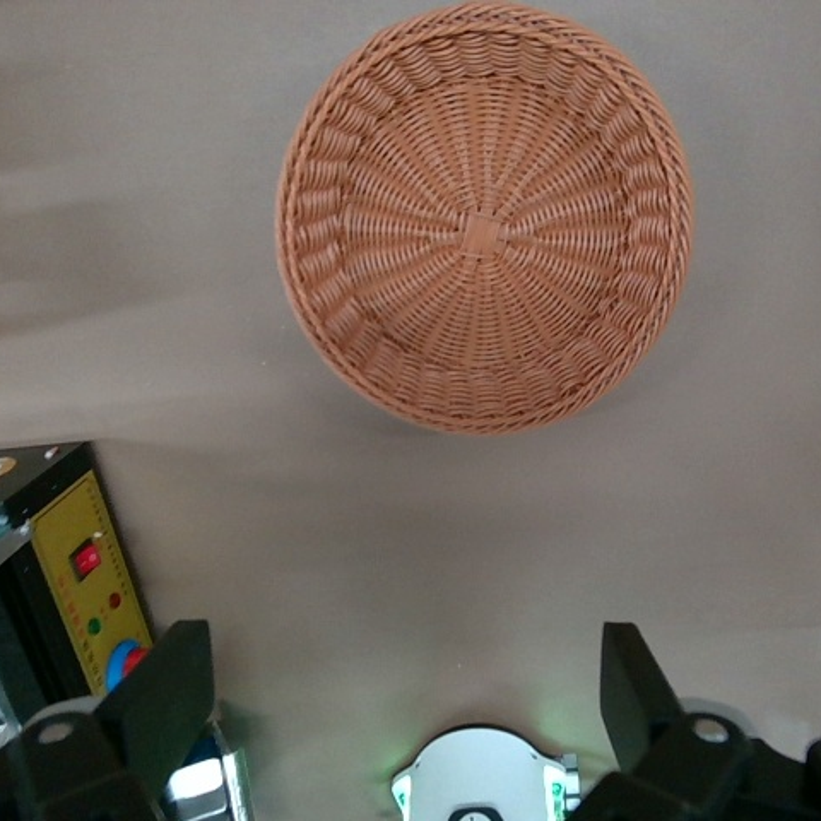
Q: How far ahead of your fingertips is the basket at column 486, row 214, counting only the way the gripper faces? Measure in cm.
A: approximately 36.5 centimeters
Q: How should the TCP move vertically in its camera image, up or down, to point straight at the basket?
A: up
Q: Which way should the end effector shift to line up with the basket, left or right?
A: right
